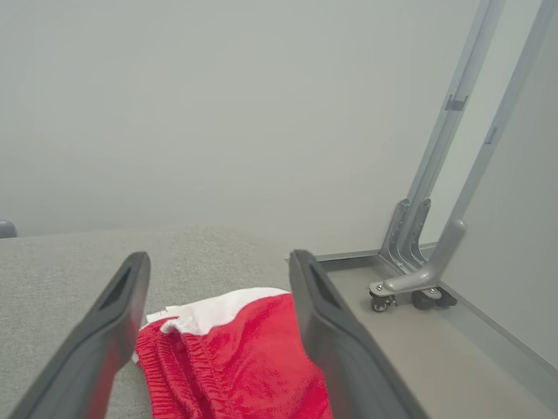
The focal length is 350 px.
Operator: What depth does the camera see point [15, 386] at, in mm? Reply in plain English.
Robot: The camera is 186 mm from point [15, 386].
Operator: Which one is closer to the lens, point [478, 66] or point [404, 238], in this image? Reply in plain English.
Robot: Point [478, 66] is nearer.
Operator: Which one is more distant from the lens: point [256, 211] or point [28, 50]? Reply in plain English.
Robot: Point [256, 211] is further.
